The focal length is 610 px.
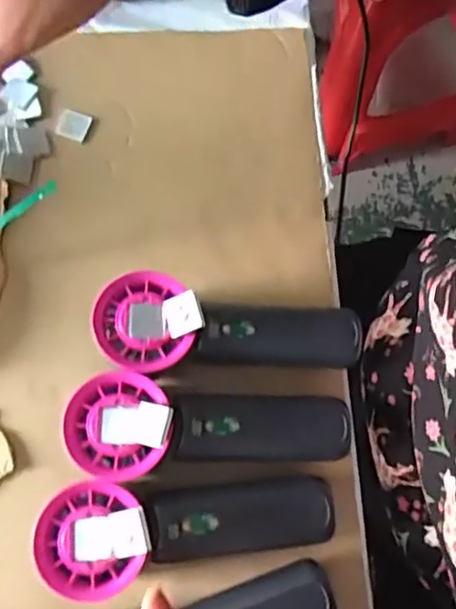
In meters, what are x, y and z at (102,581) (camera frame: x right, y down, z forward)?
(-0.063, 0.139, 0.305)

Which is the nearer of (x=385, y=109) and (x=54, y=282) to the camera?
(x=54, y=282)

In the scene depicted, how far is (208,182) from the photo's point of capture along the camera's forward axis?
422 mm

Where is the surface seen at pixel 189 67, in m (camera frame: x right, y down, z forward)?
(-0.028, -0.173, 0.443)

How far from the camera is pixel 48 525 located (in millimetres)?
310

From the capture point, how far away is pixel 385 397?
37.6 centimetres

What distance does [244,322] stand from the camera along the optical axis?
0.358 metres

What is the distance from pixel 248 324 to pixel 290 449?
0.076m

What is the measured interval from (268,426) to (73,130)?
0.245 m

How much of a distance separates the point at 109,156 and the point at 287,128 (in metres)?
0.129

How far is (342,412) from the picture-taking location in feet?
1.160

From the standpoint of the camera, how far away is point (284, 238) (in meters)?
0.407

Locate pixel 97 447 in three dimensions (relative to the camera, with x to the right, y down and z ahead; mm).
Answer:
(-68, 75, 319)

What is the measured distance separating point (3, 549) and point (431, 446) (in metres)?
0.250

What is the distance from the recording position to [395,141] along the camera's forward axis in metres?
1.174

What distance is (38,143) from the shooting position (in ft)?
1.377

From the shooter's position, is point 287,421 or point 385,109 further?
point 385,109

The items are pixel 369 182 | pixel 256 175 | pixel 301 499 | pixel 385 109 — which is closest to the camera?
pixel 301 499

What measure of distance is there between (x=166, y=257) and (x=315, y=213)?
0.106 m

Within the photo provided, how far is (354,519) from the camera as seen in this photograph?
0.361 metres

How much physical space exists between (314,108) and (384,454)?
9.70 inches

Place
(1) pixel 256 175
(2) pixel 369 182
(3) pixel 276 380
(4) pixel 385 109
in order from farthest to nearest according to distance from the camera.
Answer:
1. (4) pixel 385 109
2. (2) pixel 369 182
3. (1) pixel 256 175
4. (3) pixel 276 380
